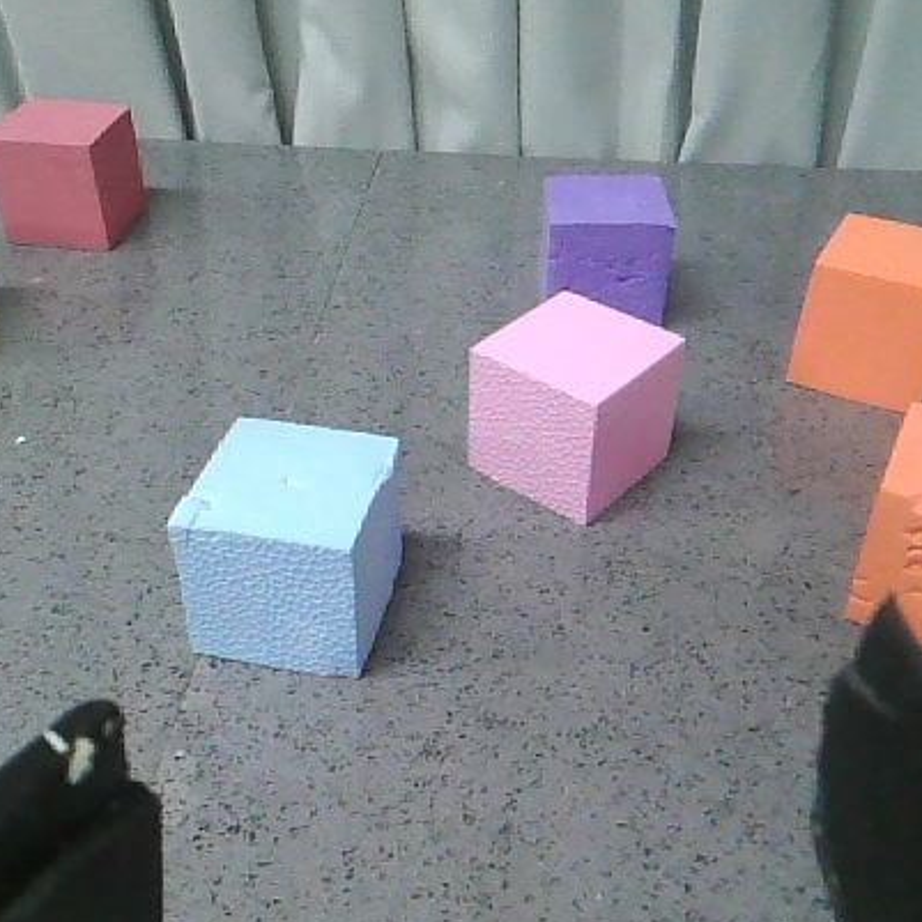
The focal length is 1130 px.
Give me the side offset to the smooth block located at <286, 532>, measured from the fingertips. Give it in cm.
left 5.7 centimeters
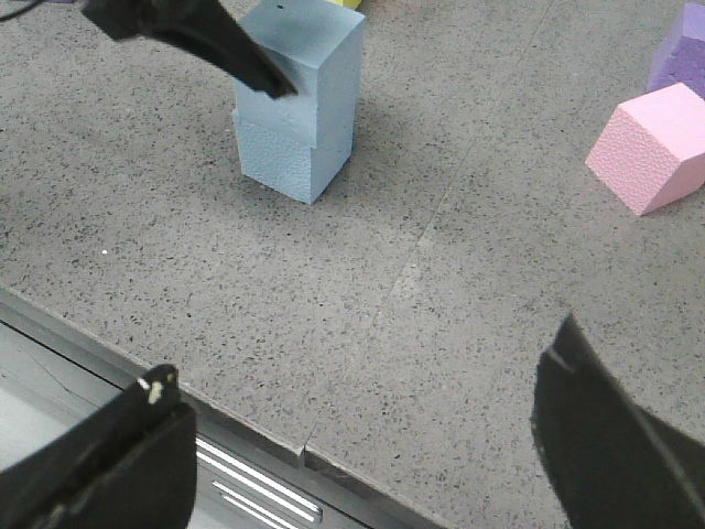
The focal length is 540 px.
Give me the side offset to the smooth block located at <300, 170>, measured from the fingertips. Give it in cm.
left 3.8 centimeters
